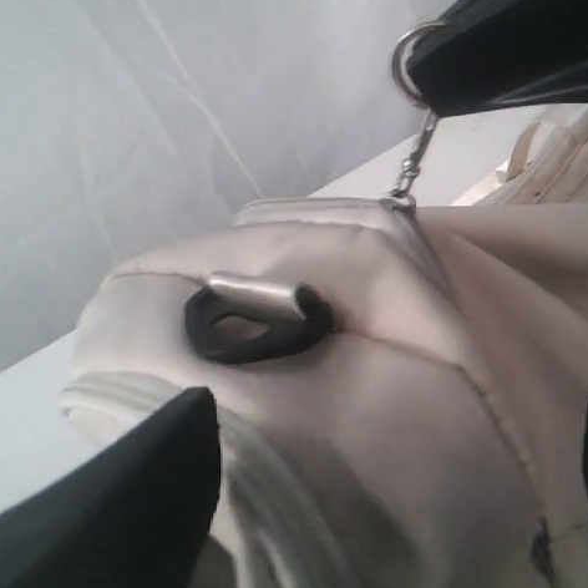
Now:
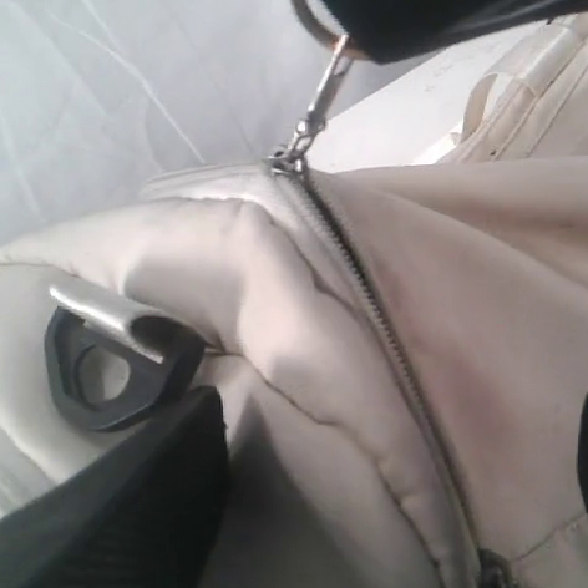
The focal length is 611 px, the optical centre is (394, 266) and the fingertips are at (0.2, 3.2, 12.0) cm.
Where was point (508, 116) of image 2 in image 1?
[554, 160]
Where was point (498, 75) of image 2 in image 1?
[542, 123]
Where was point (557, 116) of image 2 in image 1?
out of view
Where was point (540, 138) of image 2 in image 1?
[582, 181]
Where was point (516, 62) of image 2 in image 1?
[560, 113]
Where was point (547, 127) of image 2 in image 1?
out of view
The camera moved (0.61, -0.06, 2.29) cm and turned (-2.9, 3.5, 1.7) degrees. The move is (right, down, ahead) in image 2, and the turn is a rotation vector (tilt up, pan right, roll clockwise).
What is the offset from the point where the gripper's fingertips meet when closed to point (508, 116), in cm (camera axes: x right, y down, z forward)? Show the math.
Same point in image 1: (554, 160)
Lens distortion: small
Without the rotation = (554, 160) rotated by (2.9, -3.5, -1.7) degrees = (512, 125)
Shift in y = 125 − 116 = 9 px, too small to triangulate
Estimated depth ≈ 27.3 cm
Right of the camera = (x − centre x) × depth / focal length = (508 − 394) × 27.3 / 611 = 5.1 cm
Down from the camera = (y − centre y) × depth / focal length = (116 − 266) × 27.3 / 611 = -6.7 cm
From the fingertips = (right, down, depth) − fingertips = (5.1, -6.7, 27.3) − (0.2, 3.2, 12.0) = (4.9, -9.9, 15.3) cm
Between the fingers? no
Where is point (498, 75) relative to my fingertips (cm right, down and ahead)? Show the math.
Same point in image 1: (542, 123)
Lens distortion: small
Without the rotation = (542, 123) rotated by (2.9, -3.5, -1.7) degrees = (500, 88)
Shift in y = 88 − 75 = 13 px
Pixels from centre = 88 − 266 = -178 px
Depth = (focal length × move down − pixels from centre × move ahead) / shift = (611 × (-0.06) − (-178) × 2.29) / 13 = (-36.66 − (-407.62)) / 13 = 370.96 / 13 = 28.5 cm
Right of the camera = (x − centre x) × depth / focal length = (498 − 394) × 28.5 / 611 = 4.9 cm
Down from the camera = (y − centre y) × depth / focal length = (75 − 266) × 28.5 / 611 = -8.9 cm
From the fingertips = (right, down, depth) − fingertips = (4.9, -8.9, 28.5) − (0.2, 3.2, 12.0) = (4.7, -12.1, 16.5) cm
Between the fingers? no
